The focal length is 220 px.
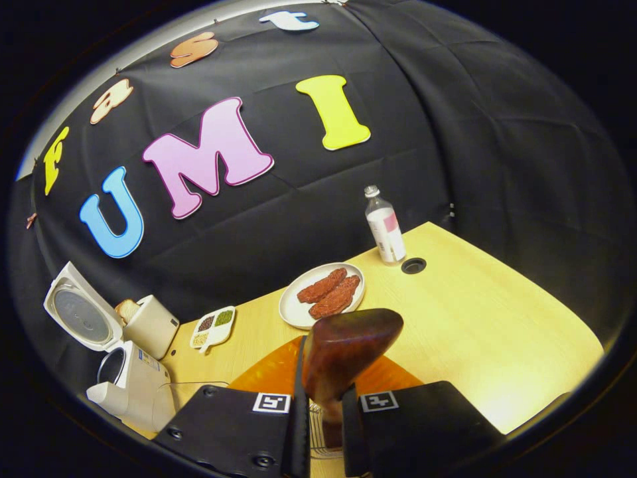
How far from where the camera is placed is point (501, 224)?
532 mm

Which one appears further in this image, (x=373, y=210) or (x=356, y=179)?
(x=356, y=179)

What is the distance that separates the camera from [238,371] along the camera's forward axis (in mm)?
327

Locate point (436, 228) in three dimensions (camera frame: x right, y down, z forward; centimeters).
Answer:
(31.1, -3.4, 50.1)

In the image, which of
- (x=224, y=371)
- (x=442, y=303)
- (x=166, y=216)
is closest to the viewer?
(x=442, y=303)

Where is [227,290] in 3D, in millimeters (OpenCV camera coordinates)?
(-312, 198, 665)

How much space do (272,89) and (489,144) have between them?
69.9 centimetres

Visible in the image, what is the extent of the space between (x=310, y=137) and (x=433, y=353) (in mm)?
645

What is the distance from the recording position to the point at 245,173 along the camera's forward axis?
1.833ft

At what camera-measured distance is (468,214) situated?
67.1 centimetres

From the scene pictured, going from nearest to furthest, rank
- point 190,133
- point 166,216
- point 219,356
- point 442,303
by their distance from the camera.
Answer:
1. point 442,303
2. point 219,356
3. point 190,133
4. point 166,216

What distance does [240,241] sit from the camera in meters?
0.62

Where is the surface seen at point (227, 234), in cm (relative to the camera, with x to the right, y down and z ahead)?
(-27.6, -1.8, 60.7)

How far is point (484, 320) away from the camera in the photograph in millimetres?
219

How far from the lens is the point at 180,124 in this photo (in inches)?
18.11

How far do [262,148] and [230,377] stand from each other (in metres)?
0.65

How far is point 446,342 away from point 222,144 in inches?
28.42

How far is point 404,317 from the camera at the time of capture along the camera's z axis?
1.018 feet

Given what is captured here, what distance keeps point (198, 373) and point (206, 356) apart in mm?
60

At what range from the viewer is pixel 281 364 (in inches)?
3.78

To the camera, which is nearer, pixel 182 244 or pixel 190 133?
pixel 190 133

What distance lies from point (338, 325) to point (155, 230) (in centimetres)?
73.4
